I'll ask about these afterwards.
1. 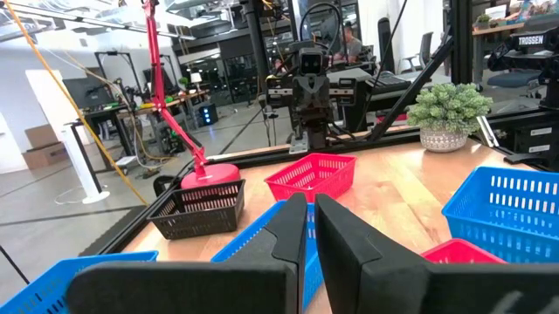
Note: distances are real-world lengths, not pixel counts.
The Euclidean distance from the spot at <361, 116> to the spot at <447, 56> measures 0.43 metres.
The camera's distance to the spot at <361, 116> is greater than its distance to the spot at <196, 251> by 0.63 metres.
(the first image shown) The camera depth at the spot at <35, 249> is 2.34 metres.
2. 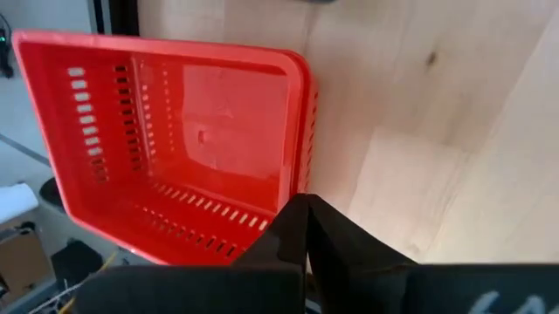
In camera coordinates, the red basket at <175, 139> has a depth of 0.19 metres.
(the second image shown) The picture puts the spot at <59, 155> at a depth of 0.16 metres.
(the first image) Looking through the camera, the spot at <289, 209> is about 0.09 metres away.
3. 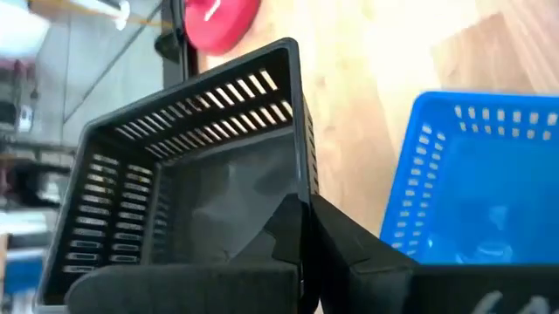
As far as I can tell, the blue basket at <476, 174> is 0.19 metres from the camera.
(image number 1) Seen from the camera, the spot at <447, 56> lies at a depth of 0.66 metres.
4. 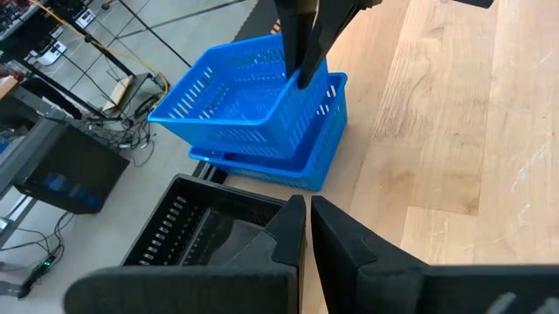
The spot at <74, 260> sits 1.77 metres from the camera.
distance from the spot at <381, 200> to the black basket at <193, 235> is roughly 0.19 metres
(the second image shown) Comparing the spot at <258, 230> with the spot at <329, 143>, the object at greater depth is the spot at <258, 230>.
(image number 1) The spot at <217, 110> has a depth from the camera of 5.12 metres.
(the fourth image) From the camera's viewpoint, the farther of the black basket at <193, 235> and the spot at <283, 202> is the black basket at <193, 235>.
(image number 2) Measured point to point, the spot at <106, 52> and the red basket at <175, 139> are 0.07 metres apart.
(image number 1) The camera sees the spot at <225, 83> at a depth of 4.87 metres.
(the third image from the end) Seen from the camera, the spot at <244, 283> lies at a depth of 0.04 metres.
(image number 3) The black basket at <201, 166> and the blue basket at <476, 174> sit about 0.19 metres from each other.
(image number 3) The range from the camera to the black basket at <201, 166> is 0.20 metres.
